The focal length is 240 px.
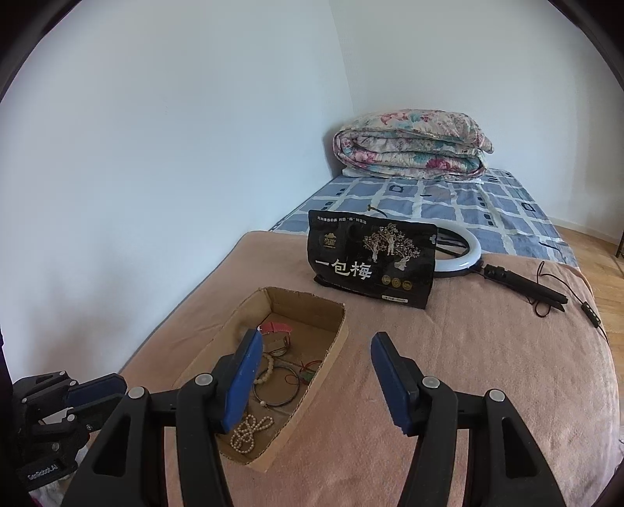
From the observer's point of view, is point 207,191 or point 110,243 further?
point 207,191

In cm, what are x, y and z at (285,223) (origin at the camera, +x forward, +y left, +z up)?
(81.0, 9.7, 16.3)

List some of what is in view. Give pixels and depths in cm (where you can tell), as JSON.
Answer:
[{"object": "open cardboard box", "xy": [339, 335], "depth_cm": 31.8}, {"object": "red-corded green pendant", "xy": [306, 374]}, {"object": "black snack bag", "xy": [373, 259], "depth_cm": 40.7}, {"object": "ring light", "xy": [470, 251]}, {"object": "red-strapped watch", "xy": [277, 328], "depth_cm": 33.9}, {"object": "pearl necklace", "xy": [250, 429]}]

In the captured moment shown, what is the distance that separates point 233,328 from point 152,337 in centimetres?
24.8

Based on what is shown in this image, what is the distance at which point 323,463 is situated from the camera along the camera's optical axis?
0.722 feet

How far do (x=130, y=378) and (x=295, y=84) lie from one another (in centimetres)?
110.8

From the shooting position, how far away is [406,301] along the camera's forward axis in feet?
1.283

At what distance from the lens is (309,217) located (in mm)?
444

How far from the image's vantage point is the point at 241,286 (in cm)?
53.2

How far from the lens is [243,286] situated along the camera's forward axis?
0.533 m

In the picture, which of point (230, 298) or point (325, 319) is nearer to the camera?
point (325, 319)

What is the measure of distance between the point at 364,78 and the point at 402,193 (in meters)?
0.952

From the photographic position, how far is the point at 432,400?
2.59 inches

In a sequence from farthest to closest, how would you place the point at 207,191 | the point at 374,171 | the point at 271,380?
the point at 374,171, the point at 207,191, the point at 271,380

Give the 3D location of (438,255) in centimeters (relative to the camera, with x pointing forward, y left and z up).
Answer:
(49.4, -28.3, 3.5)

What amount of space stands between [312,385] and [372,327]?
16.2 cm

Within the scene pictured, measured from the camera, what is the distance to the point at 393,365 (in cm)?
9.0

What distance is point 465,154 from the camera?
79.7cm
